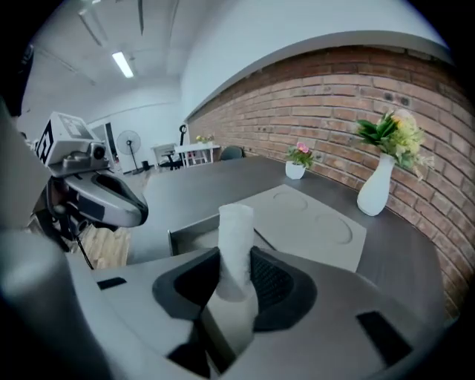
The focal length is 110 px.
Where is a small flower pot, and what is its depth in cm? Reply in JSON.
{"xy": [297, 165], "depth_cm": 44.5}
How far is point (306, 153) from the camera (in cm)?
42.0
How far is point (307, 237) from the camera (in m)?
0.160
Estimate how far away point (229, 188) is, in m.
0.413
